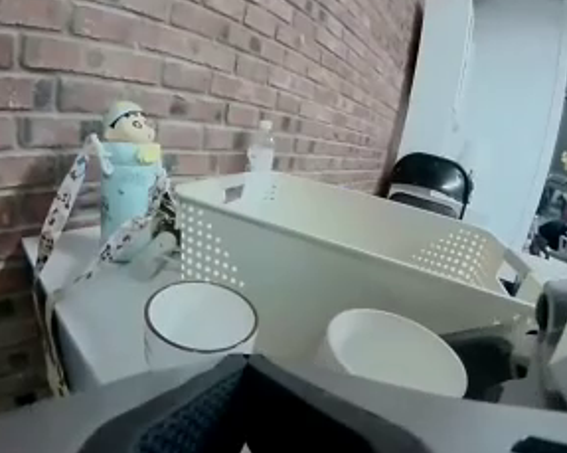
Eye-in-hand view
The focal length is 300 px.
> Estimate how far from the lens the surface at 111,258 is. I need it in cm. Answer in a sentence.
The distance between the lens and the surface at 111,258 is 32.7cm.
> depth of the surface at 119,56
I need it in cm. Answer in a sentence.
The distance between the lens and the surface at 119,56 is 40.1cm.
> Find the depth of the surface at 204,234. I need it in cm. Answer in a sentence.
From the viewpoint of this photo, the surface at 204,234 is 27.0cm away.
